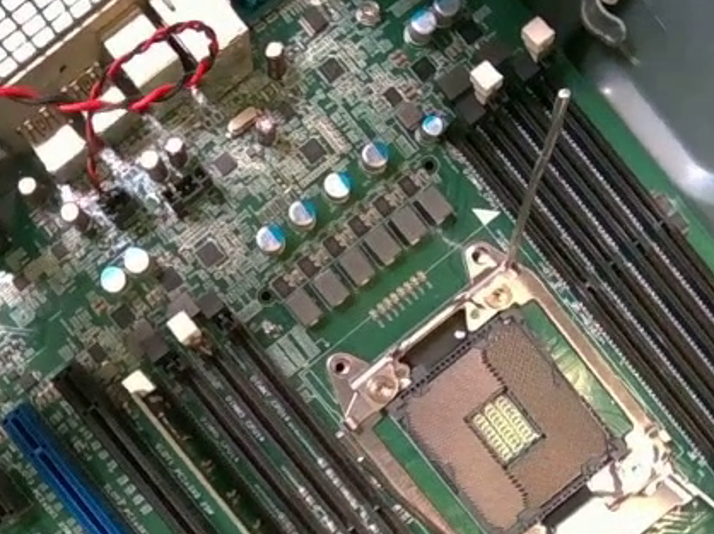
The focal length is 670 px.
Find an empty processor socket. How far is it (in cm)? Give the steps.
Pixel: (506, 425)
Edges: (446, 355), (562, 501)
Size in pixels = sqrt((562 - 446)^2 + (501 - 355)^2) = 186 px
Real size ≈ 5.9 cm
Depth = focal length * real size / size in pixels = 670 * 5.9 / 186 = 21.3 cm
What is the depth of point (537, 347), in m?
0.21
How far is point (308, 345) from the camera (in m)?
0.21
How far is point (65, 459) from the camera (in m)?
0.21
